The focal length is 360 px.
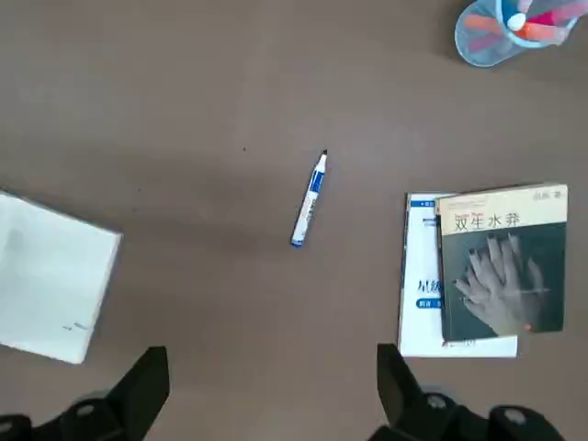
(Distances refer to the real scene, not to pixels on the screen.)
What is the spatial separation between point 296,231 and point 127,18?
1.151ft

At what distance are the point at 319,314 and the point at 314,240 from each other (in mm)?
111

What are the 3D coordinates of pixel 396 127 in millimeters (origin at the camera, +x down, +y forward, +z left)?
(-128, 477, -136)

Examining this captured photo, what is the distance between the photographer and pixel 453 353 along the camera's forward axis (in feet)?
1.714

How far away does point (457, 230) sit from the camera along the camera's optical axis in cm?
47.7

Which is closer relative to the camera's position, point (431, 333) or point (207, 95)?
point (207, 95)

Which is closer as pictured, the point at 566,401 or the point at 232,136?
the point at 232,136

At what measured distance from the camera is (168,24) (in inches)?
17.85

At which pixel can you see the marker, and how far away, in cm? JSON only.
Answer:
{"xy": [309, 198], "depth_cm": 48.1}

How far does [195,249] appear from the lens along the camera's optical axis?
19.74 inches

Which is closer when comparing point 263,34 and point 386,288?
point 263,34

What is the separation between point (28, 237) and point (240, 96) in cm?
35.0

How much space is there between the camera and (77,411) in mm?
95

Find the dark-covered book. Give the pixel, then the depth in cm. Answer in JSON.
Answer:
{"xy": [500, 262], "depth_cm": 48.2}

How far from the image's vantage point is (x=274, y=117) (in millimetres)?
474

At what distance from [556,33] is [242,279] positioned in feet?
1.529

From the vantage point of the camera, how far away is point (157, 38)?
1.496ft

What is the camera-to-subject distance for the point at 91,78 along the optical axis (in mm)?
463

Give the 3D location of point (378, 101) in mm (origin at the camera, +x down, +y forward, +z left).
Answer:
(-160, 471, -110)
